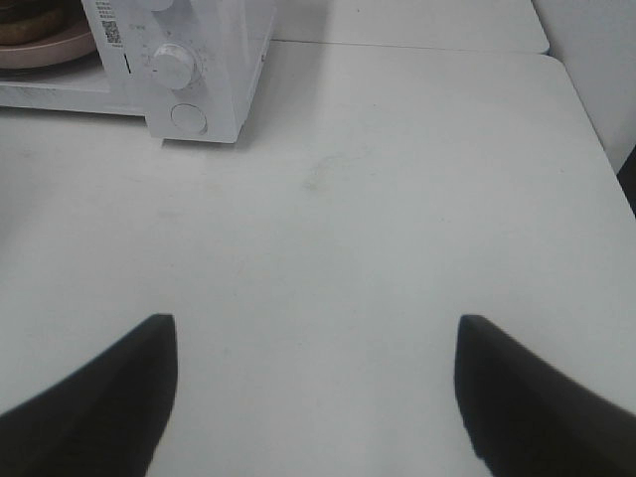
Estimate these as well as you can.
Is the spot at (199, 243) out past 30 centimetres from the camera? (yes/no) Yes.
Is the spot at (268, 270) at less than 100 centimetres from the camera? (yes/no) Yes.
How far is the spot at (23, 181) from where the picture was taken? ~50.3 centimetres.
